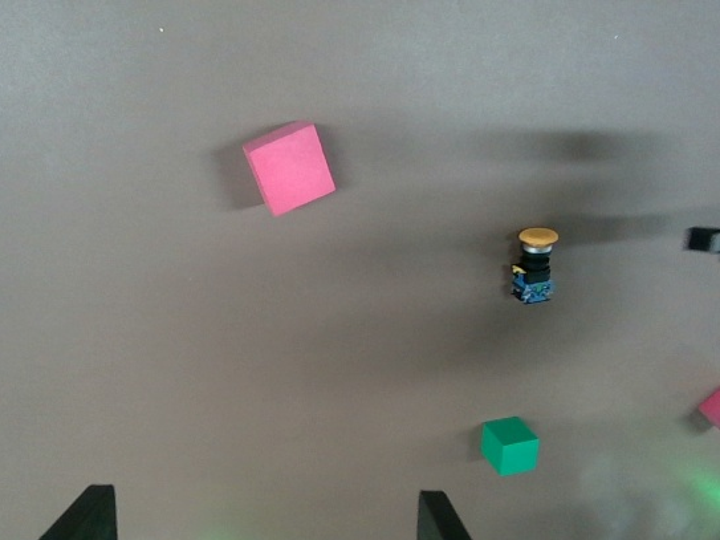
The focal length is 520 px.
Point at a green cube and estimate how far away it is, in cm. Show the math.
Position in the image: (509, 443)
Edges: (481, 450), (539, 441)
Size in the image = sqrt((539 - 481)**2 + (450 - 441)**2) = 59 px
Physical size ~ 7.3 cm
Distance from the camera = focal length * physical size / size in the image = 520 * 7.3 / 59 = 64.3 cm
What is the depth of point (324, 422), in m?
0.624
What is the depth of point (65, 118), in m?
0.441
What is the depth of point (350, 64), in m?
0.465
